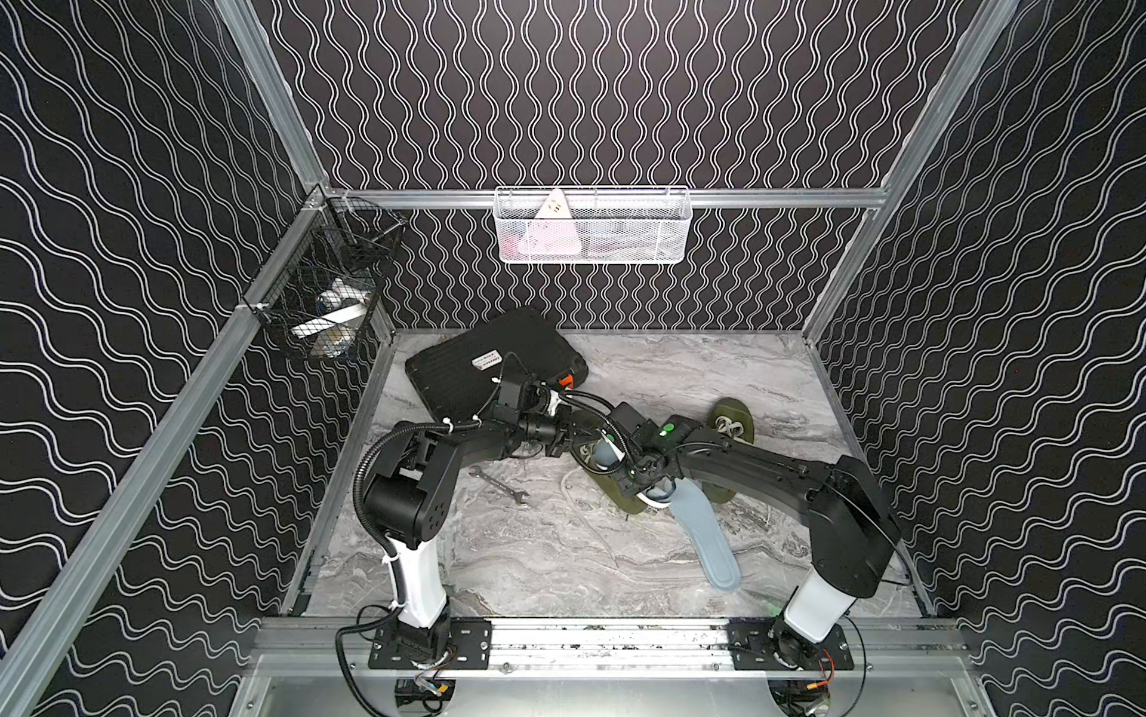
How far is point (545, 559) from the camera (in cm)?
85.6
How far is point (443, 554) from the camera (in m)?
0.858
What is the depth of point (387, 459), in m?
0.537
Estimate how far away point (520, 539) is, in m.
0.878
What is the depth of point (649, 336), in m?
1.233
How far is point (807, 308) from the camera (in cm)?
120.7
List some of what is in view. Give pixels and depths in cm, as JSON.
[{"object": "silver combination wrench", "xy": [518, 495], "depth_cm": 92.7}]
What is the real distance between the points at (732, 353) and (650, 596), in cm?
66.0
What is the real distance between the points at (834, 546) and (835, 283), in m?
0.859
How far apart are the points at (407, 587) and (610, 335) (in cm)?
81.9
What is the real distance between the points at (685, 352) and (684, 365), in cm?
5.5
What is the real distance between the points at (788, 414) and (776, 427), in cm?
5.0
